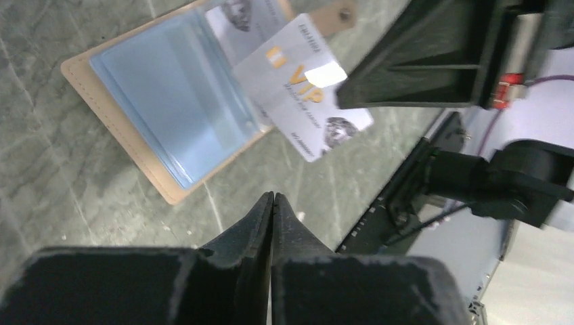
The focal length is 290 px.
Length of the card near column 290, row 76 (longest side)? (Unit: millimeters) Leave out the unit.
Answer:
81
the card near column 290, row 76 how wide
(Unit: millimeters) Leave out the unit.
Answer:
54
